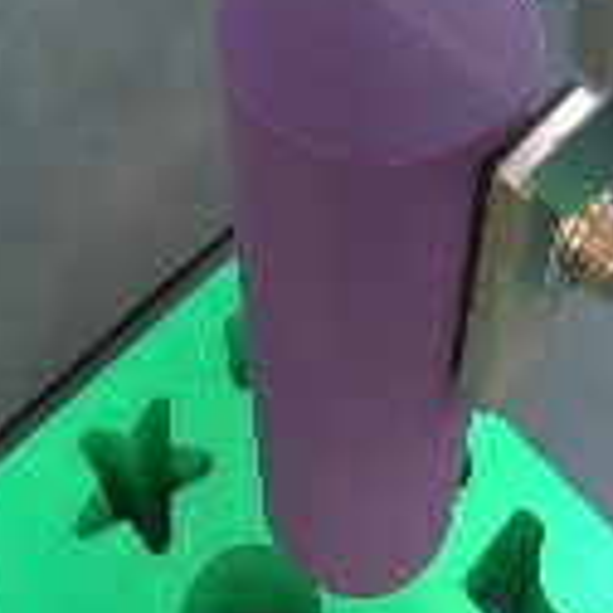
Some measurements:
Point to a tall matte purple cylinder, then give the depth in inches.
column 352, row 318, 4.7 inches

